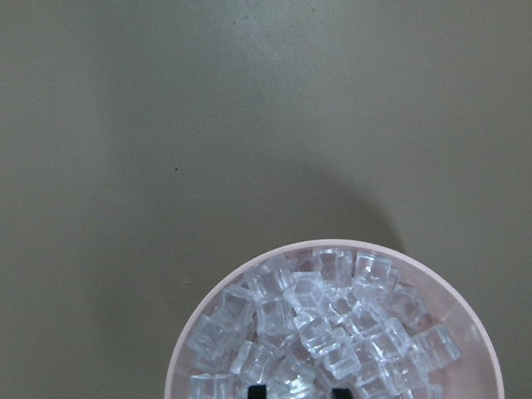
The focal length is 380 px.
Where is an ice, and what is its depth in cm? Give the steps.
Pixel: (204, 386)
Opposite edges: (189, 386), (234, 386)
Span in the image = 234 − 189 = 45 px
Real span ≈ 3.1 cm
Distance from the camera = focal length × real span ÷ span in the image = 380 × 3.1 ÷ 45 = 26.2 cm
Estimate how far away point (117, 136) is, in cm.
32.3
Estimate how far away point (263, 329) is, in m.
0.259
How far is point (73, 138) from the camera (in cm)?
32.3
